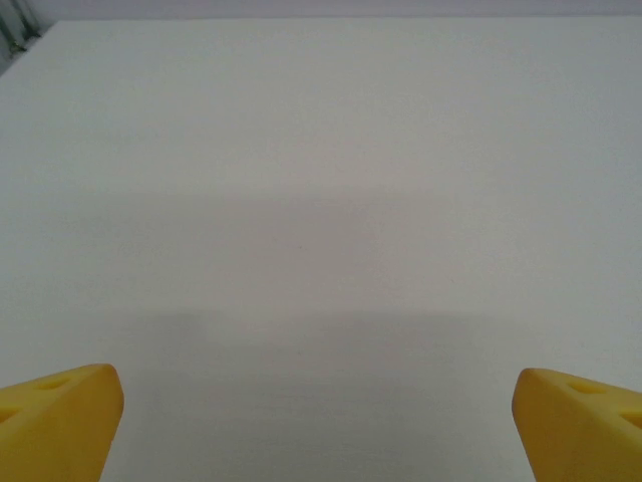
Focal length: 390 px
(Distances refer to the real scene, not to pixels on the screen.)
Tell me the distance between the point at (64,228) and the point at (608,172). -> About 12.9 inches
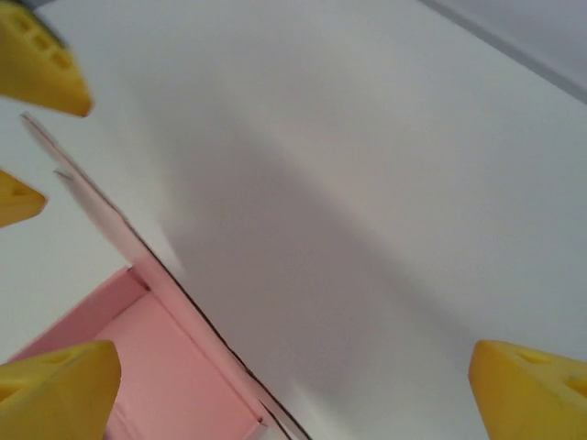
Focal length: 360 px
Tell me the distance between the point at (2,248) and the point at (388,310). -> About 13.9 inches
